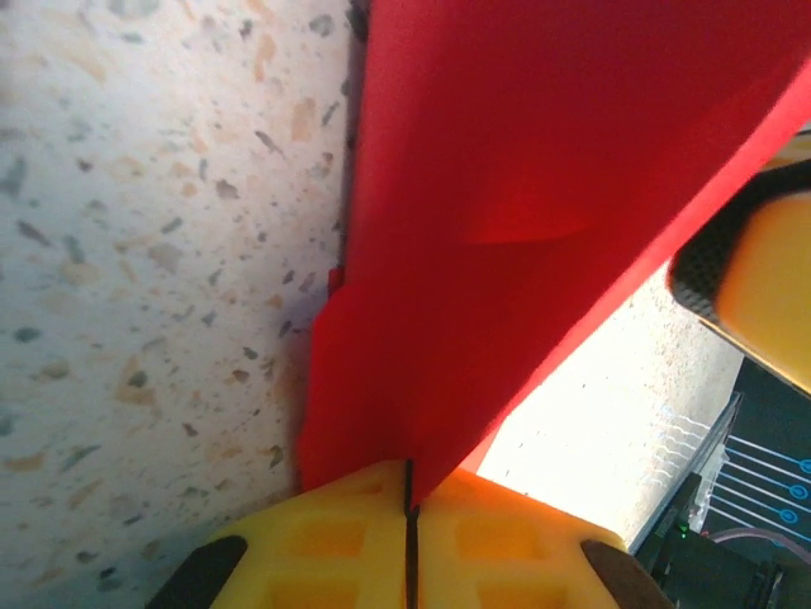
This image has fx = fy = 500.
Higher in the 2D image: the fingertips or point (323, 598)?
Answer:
The fingertips are higher in the 2D image.
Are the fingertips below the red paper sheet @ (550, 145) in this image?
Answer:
Yes.
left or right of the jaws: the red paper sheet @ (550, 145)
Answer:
The red paper sheet? right.
